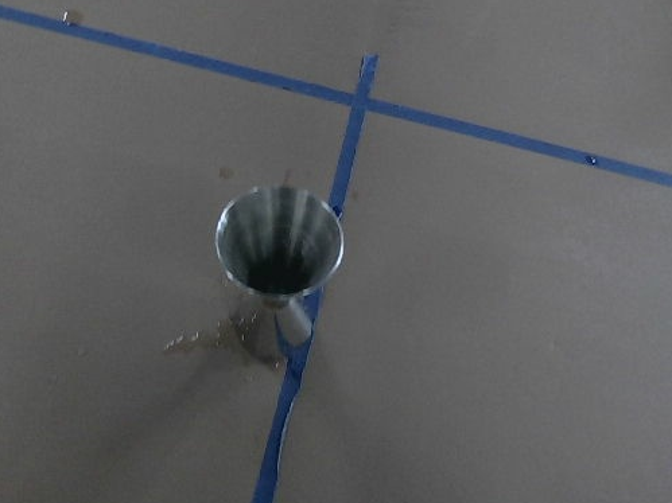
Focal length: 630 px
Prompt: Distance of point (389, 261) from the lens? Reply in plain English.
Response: The z-distance from the camera to point (389, 261) is 14.5 inches.

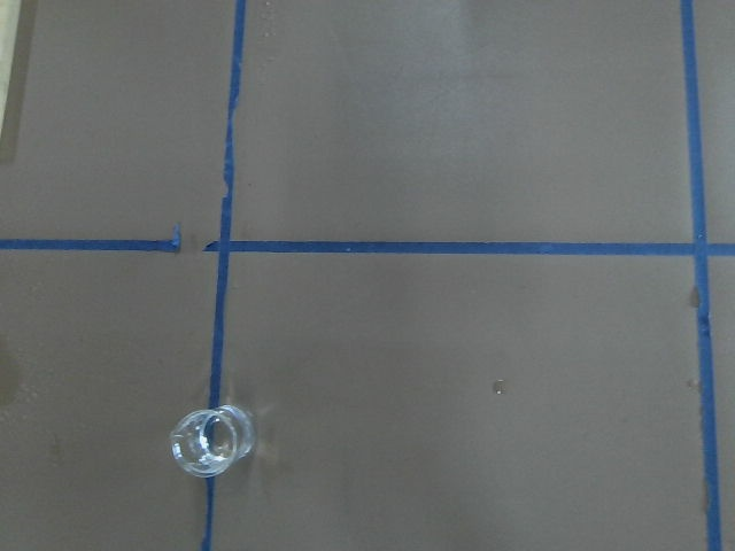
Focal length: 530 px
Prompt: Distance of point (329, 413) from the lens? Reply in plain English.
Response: The z-distance from the camera to point (329, 413) is 17.7 inches.

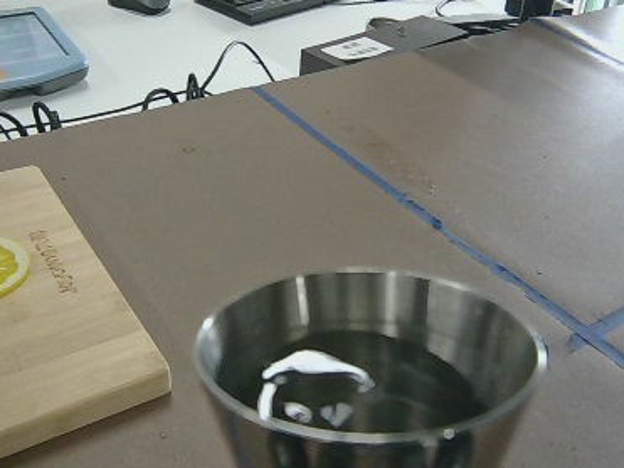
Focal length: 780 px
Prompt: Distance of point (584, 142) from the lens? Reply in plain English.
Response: The z-distance from the camera to point (584, 142) is 27.7 inches.

